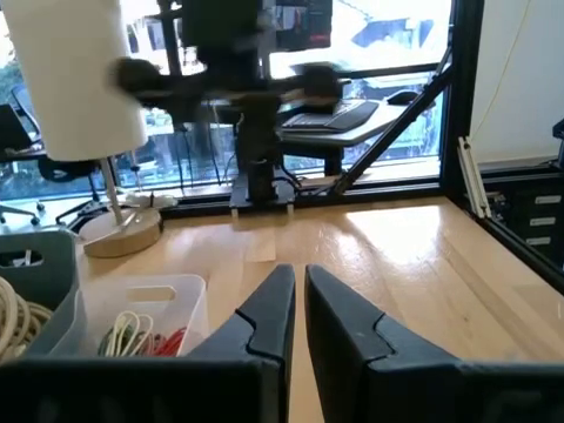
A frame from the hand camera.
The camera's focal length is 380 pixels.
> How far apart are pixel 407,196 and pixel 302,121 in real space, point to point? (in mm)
476
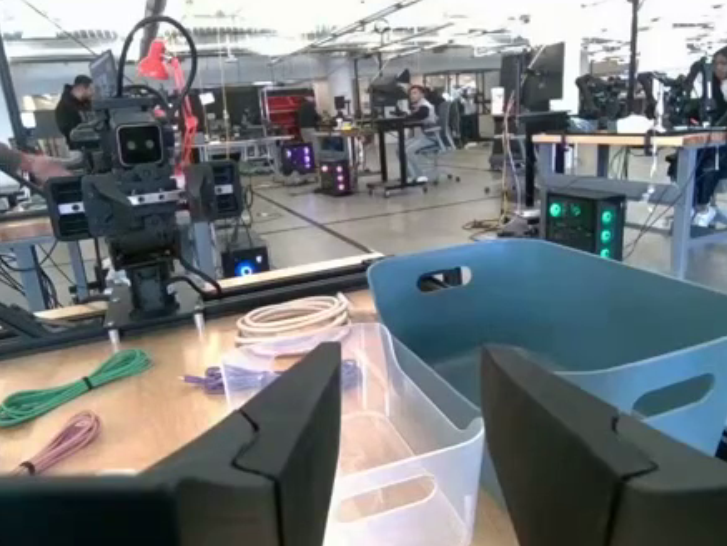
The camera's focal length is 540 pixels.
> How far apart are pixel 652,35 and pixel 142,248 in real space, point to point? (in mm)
4553
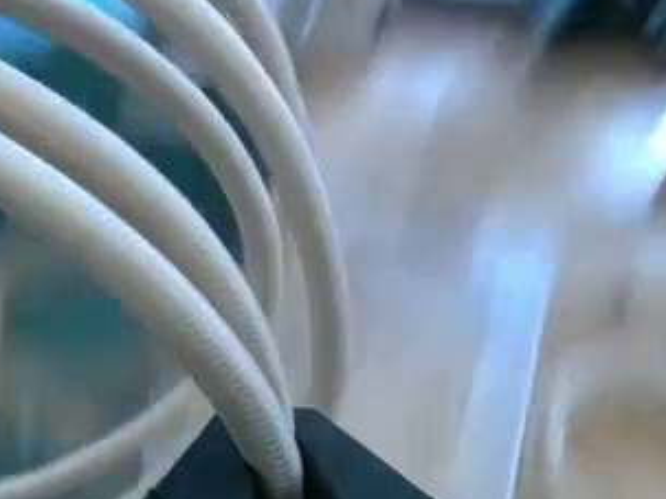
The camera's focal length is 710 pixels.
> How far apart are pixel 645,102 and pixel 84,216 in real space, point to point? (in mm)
627
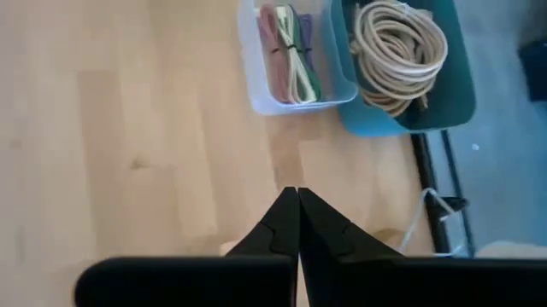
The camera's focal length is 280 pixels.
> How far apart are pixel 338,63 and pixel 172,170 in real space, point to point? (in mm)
288
